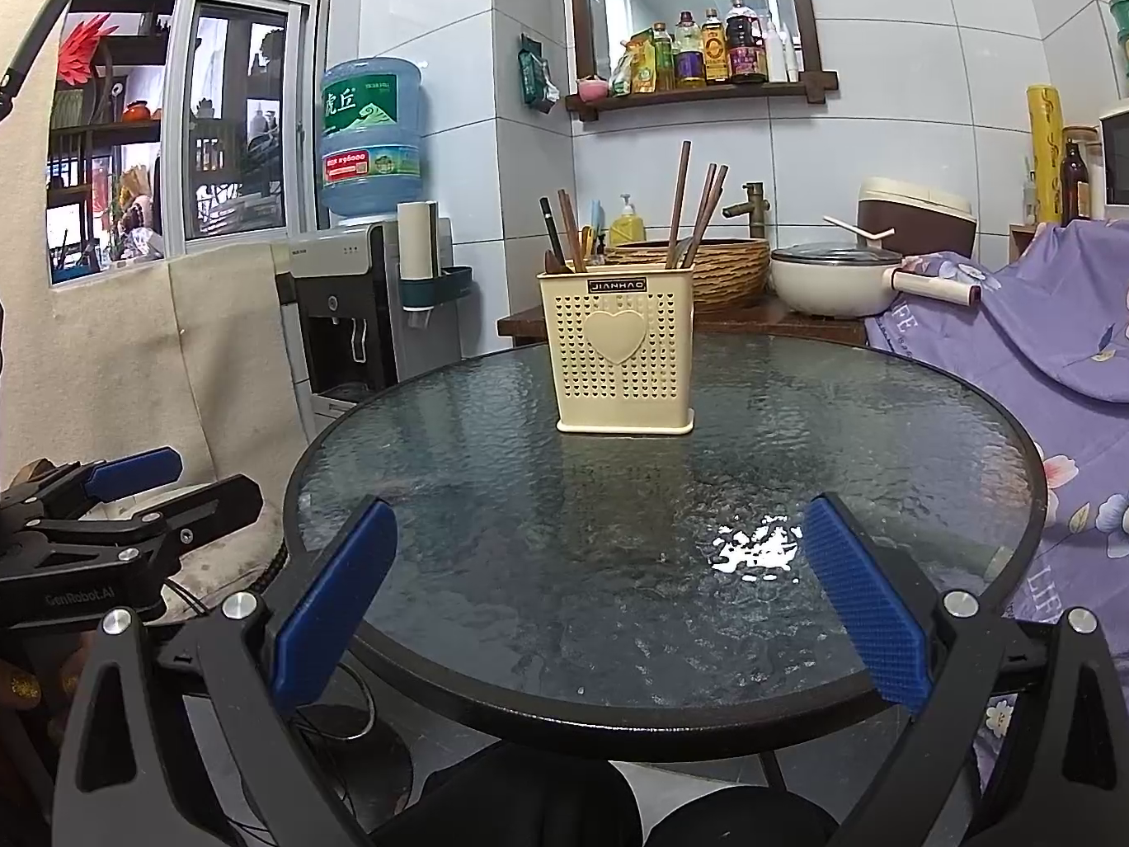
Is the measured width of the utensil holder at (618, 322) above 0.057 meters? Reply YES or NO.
YES.

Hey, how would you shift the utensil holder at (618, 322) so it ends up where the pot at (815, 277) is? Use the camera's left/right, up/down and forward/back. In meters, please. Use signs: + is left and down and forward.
[-0.388, -0.110, +0.425]

